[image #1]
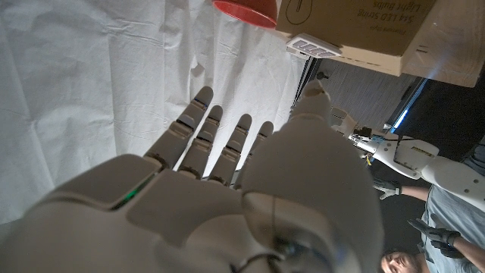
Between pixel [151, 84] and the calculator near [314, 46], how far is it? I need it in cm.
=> 68.1 cm
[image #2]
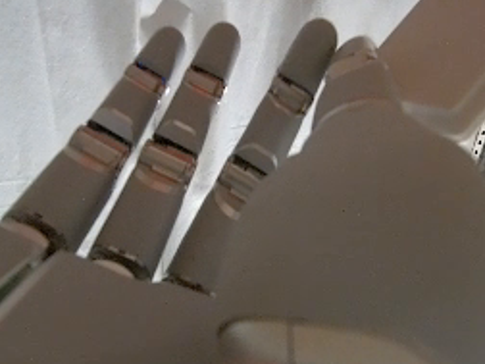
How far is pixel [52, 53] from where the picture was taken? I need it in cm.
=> 48.1 cm
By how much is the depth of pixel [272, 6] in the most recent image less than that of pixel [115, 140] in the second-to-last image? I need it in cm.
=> 9.9 cm
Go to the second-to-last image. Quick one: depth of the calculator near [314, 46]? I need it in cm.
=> 20.1 cm
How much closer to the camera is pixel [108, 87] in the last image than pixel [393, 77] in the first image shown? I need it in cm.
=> 109.1 cm
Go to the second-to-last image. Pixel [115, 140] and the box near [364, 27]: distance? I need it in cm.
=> 86.6 cm
